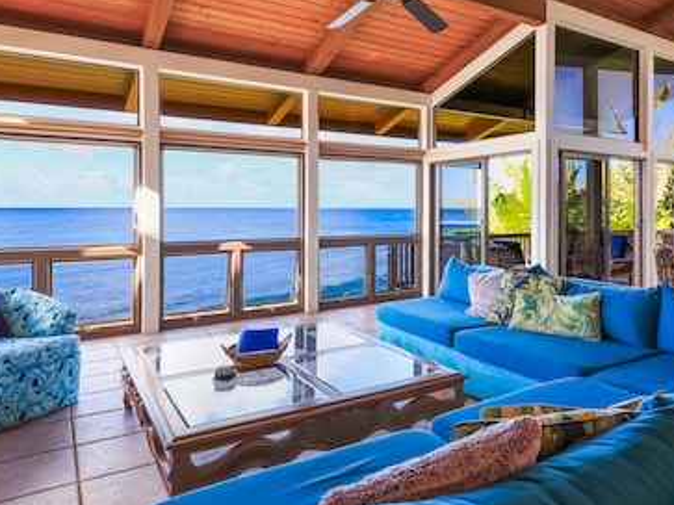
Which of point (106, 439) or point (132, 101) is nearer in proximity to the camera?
point (106, 439)

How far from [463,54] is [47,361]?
562 centimetres

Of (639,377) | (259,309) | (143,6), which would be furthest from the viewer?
(259,309)

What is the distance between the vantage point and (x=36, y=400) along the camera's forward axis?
3.36 metres

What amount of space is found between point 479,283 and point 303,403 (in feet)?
6.80

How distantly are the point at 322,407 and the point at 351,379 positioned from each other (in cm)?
38

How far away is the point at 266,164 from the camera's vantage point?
637 cm

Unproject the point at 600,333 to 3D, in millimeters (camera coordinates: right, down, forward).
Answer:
(1654, 502, 3106)

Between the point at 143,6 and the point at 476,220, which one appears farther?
the point at 476,220

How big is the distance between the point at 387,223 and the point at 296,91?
2208 mm

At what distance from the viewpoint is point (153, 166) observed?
18.1 feet

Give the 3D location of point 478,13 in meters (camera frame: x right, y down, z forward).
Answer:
(1.65, -2.78, 5.77)

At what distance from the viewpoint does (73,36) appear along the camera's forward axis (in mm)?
5104

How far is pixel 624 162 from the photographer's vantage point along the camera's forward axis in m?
6.34

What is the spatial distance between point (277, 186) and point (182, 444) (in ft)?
15.4

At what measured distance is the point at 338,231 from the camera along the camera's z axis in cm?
675

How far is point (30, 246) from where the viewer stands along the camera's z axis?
16.9 feet

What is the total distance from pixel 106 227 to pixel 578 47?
5.77 metres

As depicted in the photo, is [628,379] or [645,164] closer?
[628,379]

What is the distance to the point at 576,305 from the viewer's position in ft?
10.5

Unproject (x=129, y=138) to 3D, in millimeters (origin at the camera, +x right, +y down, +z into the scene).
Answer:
(-2121, -1187, 5431)

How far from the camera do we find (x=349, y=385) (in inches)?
103

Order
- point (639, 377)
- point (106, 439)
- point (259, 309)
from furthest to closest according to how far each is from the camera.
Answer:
point (259, 309) > point (106, 439) > point (639, 377)
